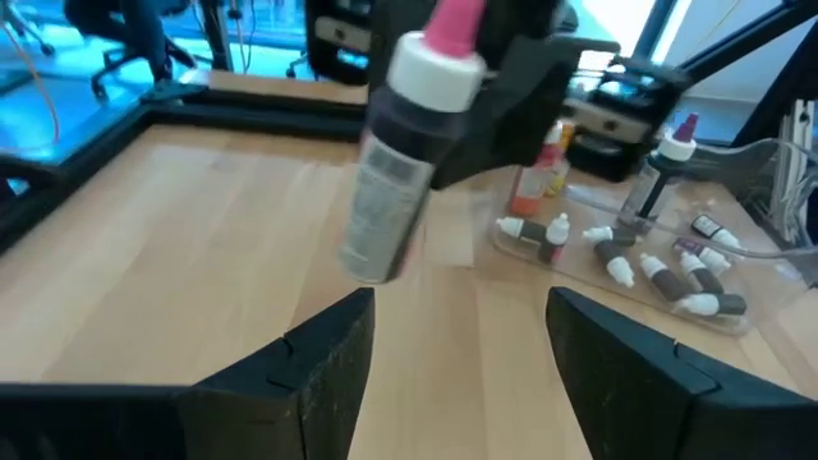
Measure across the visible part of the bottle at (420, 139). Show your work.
Actual span ≈ 3.2 cm
Edges: (366, 121), (452, 150)
Span in the image = sqrt((452 - 366)^2 + (150 - 121)^2) = 91 px
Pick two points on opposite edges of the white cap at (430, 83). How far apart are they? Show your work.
Actual span ≈ 1.6 cm
Edges: (422, 106), (442, 55)
Span in the image = sqrt((442 - 422)^2 + (106 - 55)^2) = 55 px
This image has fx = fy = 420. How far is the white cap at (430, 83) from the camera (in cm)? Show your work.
Distance from the camera = focal length * actual span / span in the image = 420 * 1.6 / 55 = 12.2 cm
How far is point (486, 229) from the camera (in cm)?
41.1
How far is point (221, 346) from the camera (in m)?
0.28
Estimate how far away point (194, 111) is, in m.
0.50
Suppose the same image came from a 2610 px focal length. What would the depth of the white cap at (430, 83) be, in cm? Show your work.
Distance from the camera = focal length * actual span / span in the image = 2610 * 1.6 / 55 = 75.9 cm
